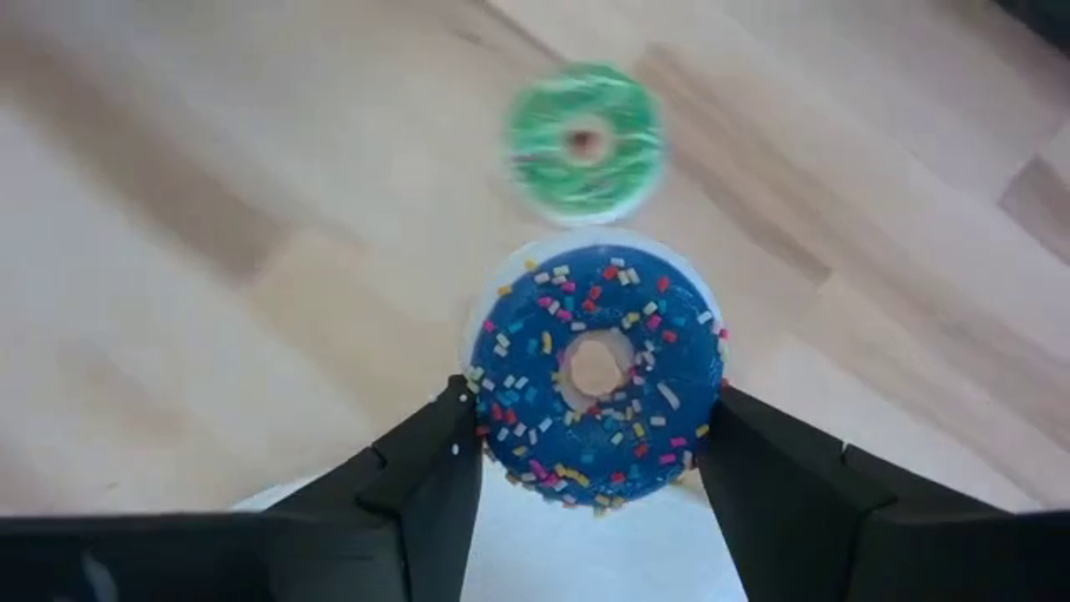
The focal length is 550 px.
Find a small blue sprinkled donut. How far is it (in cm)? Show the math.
Pixel: (607, 286)
Opposite edges: (548, 497), (636, 234)
Size in pixels = √((636 − 548)² + (497 − 234)²) = 277 px
Real size ≈ 4.8 cm
Distance = focal length × real size / size in pixels = 550 × 4.8 / 277 = 9.5 cm
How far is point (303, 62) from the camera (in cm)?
18.2
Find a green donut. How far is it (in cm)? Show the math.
Pixel: (585, 127)
Opposite edges: (509, 143), (662, 143)
Size in pixels = 662 − 509 = 153 px
Real size ≈ 4.5 cm
Distance = focal length × real size / size in pixels = 550 × 4.5 / 153 = 16.2 cm
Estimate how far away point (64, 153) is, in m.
0.19
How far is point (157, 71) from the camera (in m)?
0.18
